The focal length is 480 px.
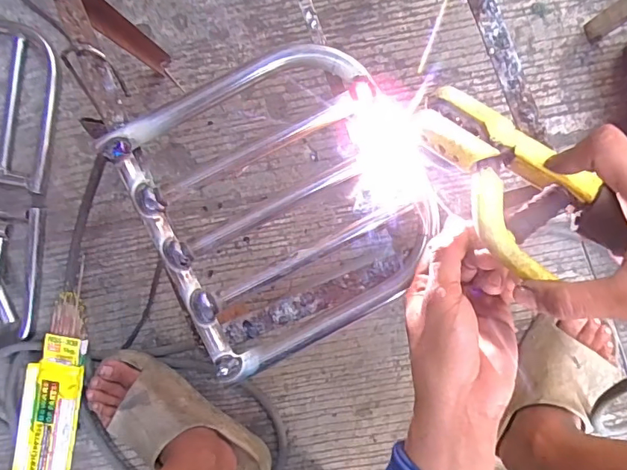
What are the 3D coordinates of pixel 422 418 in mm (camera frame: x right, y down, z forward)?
(73, 124, 321)

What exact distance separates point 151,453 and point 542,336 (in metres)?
0.568

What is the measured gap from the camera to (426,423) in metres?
0.318

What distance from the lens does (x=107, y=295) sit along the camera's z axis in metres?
0.742

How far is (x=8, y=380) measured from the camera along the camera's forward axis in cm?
73.3

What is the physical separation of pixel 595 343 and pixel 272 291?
1.533 ft

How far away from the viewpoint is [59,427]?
2.286 feet

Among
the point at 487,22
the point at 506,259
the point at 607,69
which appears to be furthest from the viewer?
the point at 607,69

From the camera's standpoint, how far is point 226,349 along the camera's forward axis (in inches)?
16.49

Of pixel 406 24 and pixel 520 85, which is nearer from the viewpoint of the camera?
pixel 520 85

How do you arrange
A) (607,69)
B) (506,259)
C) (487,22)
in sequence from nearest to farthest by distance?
(506,259), (487,22), (607,69)

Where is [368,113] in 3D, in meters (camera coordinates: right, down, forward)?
(0.046, -0.103, 0.404)

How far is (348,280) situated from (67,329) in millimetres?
469

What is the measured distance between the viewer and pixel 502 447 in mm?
697

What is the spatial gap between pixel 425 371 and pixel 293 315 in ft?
0.502

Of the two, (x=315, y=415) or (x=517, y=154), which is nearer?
(x=517, y=154)

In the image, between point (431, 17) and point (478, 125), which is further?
point (431, 17)

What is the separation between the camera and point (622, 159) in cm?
26.4

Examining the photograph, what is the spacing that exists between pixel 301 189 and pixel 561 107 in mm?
483

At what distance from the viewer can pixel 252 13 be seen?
71.1 centimetres

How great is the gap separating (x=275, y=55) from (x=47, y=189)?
19.67 inches

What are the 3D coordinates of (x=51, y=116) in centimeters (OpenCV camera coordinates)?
(-39.4, -17.8, 71.7)

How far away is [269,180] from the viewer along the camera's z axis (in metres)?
0.725
